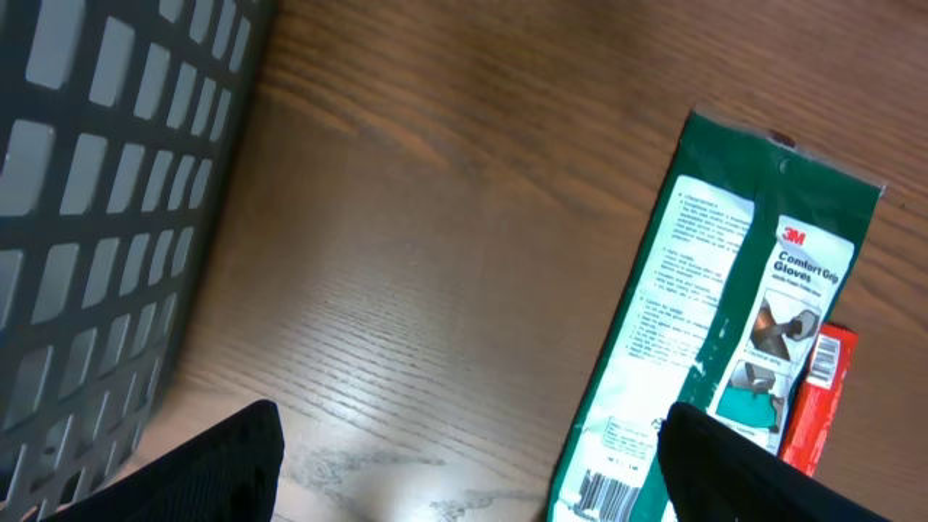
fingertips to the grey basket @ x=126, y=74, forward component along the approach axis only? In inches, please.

4 inches

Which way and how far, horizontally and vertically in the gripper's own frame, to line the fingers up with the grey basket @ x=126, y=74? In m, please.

0.11 meters left, then 0.06 meters up

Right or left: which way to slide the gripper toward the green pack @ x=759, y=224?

Right

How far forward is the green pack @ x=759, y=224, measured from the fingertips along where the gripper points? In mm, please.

201 millimeters

